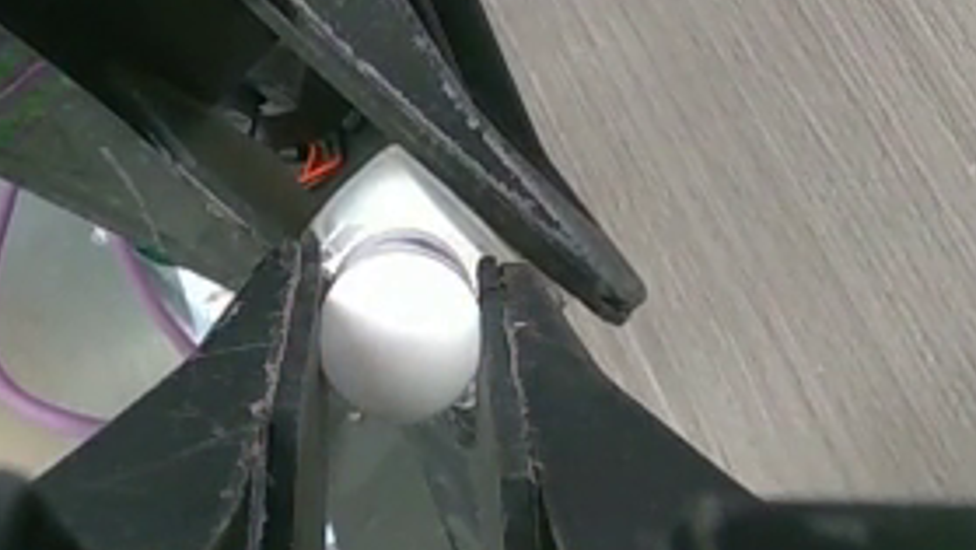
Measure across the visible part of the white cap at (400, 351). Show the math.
Real span ≈ 1.8 cm
Endpoints: (400, 236), (400, 418)
Span in pixels = 418 − 236 = 182 px
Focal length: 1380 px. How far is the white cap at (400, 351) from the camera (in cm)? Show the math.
Distance from the camera = focal length × real span / span in pixels = 1380 × 1.8 / 182 = 13.6 cm
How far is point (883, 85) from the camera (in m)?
0.481
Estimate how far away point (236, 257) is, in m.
0.192
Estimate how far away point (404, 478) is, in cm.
50.1
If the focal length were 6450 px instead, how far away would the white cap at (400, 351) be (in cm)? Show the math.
Distance from the camera = focal length × real span / span in pixels = 6450 × 1.8 / 182 = 63.8 cm
